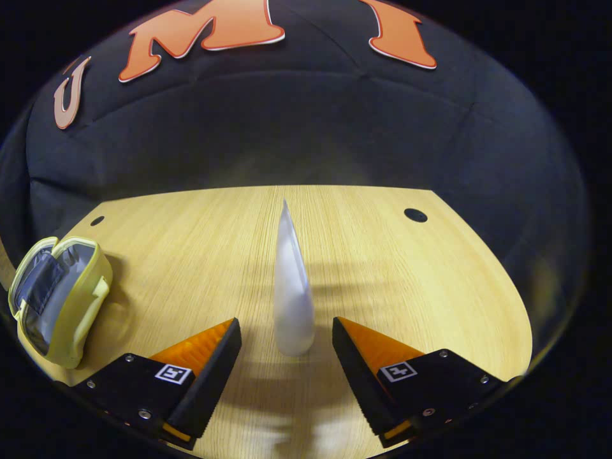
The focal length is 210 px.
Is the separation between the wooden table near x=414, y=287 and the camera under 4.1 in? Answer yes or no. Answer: no
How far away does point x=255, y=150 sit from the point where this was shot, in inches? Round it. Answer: Its depth is about 16 in.
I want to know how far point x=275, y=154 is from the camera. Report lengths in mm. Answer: Roughly 425 mm from the viewpoint.
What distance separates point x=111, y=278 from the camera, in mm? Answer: Somewhere near 213 mm.
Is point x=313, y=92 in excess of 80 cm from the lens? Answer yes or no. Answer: no
